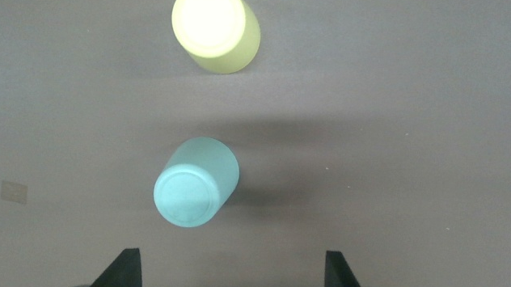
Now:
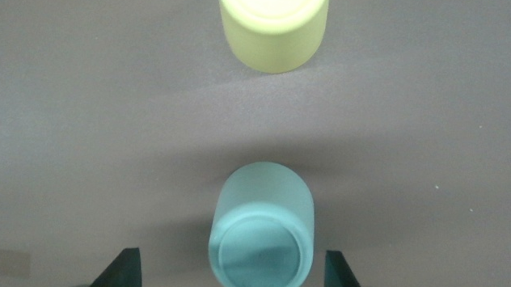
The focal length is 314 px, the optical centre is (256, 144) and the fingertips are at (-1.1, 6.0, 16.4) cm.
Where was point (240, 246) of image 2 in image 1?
[174, 190]
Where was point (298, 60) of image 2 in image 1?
[235, 67]
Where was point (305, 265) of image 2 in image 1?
[213, 206]
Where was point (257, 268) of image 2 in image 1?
[183, 205]
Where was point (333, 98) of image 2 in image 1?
[260, 96]
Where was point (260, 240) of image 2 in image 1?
[187, 188]
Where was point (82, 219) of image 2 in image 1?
[70, 165]
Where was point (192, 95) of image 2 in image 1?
[158, 82]
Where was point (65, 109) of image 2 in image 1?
[60, 81]
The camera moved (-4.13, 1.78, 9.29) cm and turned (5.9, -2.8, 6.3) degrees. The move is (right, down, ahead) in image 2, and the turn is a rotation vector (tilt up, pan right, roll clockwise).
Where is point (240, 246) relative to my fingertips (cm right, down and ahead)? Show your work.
In image 1: (174, 190)
Lens distortion: small
With the camera's turn undone = (174, 190) rotated by (-5.9, 2.8, -6.3) degrees = (196, 231)
Disparity in x = 196 - 240 = -44 px
Pixels from centre = 196 - 256 = -60 px
Depth = (focal length · move right - pixels from centre · move ahead) / disparity = (314 · (-4.13) - (-60) · 9.29) / (-44) = (-1296.82 - (-557.4)) / (-44) = -739.42 / (-44) = 16.8 cm
Right of the camera = (x - centre x) · depth / focal length = (240 - 256) · 16.8 / 314 = -0.9 cm
Down from the camera = (y - centre y) · depth / focal length = (246 - 144) · 16.8 / 314 = 5.5 cm
Offset = (right, down, depth) - fingertips = (-0.9, 5.5, 16.8) - (-1.1, 6.0, 16.4) = (0.2, -0.5, 0.4) cm
Between the fingers? maybe
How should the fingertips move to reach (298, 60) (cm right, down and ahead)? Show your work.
In image 1: (235, 67)
Lens distortion: small
With the camera's turn undone = (235, 67) rotated by (-5.9, 2.8, -6.3) degrees = (244, 103)
Disparity in x = 244 - 298 = -54 px
Pixels from centre = 244 - 256 = -12 px
Depth = (focal length · move right - pixels from centre · move ahead) / disparity = (314 · (-4.13) - (-12) · 9.29) / (-54) = (-1296.82 - (-111.48)) / (-54) = -1185.34 / (-54) = 22.0 cm
Right of the camera = (x - centre x) · depth / focal length = (298 - 256) · 22.0 / 314 = 2.9 cm
Down from the camera = (y - centre y) · depth / focal length = (60 - 144) · 22.0 / 314 = -5.9 cm
Offset = (right, down, depth) - fingertips = (2.9, -5.9, 22.0) - (-1.1, 6.0, 16.4) = (4.0, -11.9, 5.6) cm
Between the fingers? no
